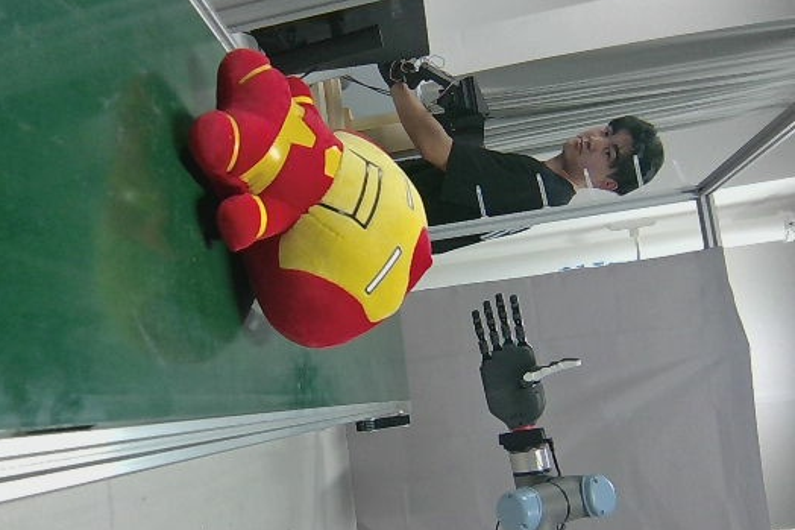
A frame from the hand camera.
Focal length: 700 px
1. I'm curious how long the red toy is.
~19.5 centimetres
